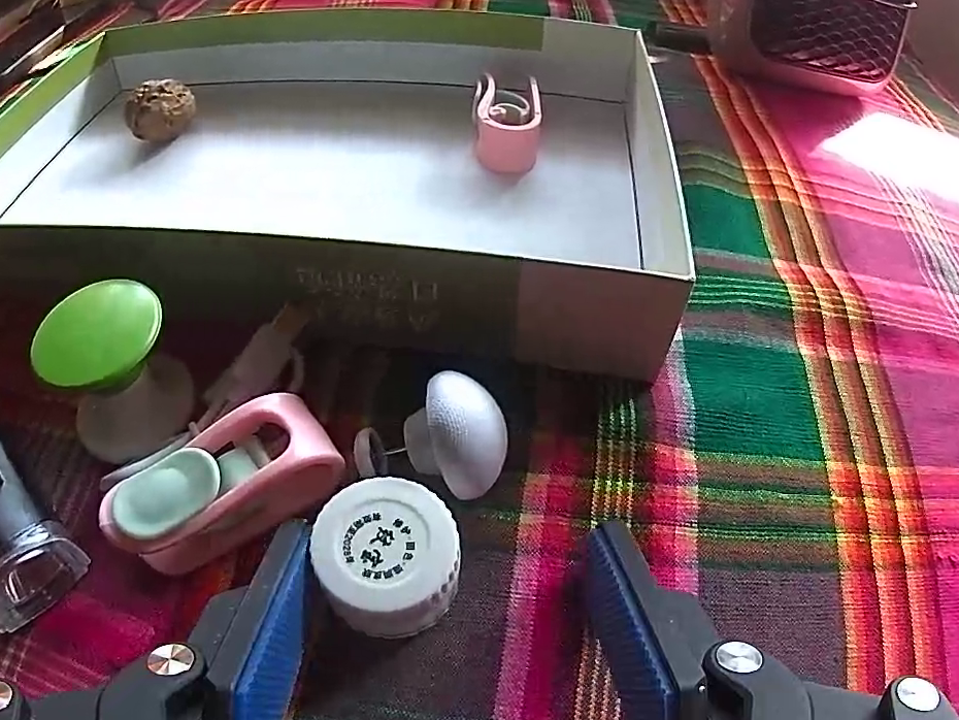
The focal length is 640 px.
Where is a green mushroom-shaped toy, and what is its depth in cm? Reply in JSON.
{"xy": [99, 337], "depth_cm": 12.4}
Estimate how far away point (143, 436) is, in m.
0.14
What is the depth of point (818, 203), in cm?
20.6
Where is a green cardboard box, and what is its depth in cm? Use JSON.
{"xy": [298, 284], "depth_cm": 14.4}
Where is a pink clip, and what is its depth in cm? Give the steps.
Location: (506, 129)
Edges: (473, 122), (540, 129)
Size in the image = √((540 − 473)² + (129 − 122)²) = 67 px
Real size ≈ 2.2 cm
Distance = focal length × real size / size in the image = 640 × 2.2 / 67 = 21.0 cm
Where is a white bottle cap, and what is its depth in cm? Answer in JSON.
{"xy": [386, 557], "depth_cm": 10.8}
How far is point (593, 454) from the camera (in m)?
0.14
